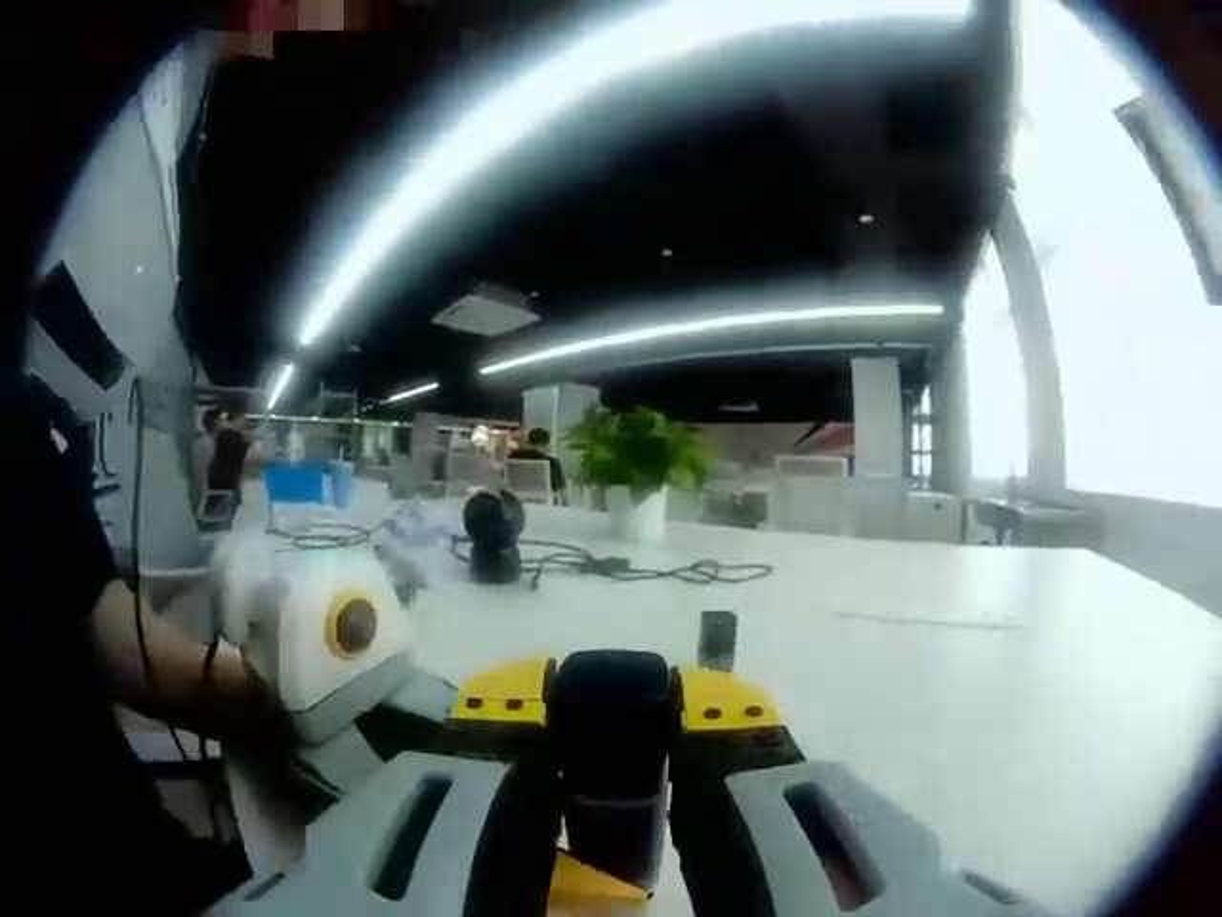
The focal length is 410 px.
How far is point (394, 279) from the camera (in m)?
3.00
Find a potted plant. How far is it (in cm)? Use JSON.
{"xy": [638, 453], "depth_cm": 87.6}
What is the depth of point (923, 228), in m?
1.99
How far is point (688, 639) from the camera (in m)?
0.40
